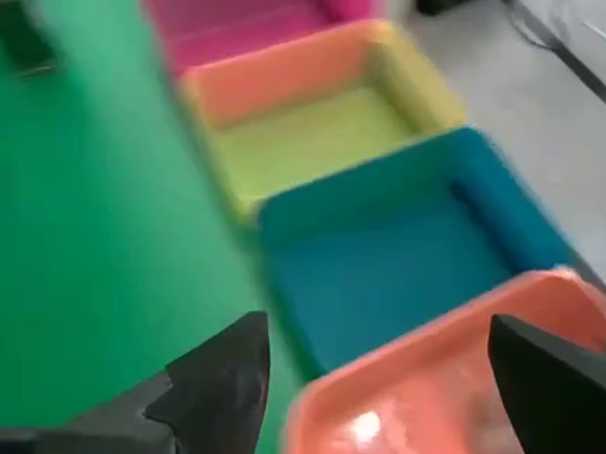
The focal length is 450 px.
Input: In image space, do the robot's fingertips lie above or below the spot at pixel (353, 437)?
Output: The robot's fingertips appear above the spot at pixel (353, 437) in the picture.
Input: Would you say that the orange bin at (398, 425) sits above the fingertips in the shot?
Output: No.
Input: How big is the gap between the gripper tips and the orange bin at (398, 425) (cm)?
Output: I estimate 21.6 cm.
